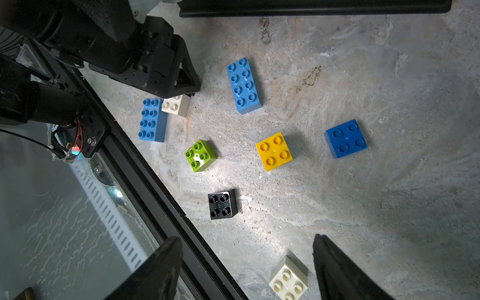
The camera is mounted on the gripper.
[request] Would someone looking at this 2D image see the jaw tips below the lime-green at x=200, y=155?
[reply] yes
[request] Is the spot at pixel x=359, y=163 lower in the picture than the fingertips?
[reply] no
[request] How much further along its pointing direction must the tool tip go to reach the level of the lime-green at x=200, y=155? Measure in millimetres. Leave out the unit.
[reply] 137
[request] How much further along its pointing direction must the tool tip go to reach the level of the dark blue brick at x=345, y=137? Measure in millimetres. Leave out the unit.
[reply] 105
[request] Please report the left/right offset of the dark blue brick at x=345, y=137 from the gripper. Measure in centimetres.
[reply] 10.7 right
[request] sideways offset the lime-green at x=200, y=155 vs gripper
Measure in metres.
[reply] 0.061 left
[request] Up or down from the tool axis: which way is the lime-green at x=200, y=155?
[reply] down
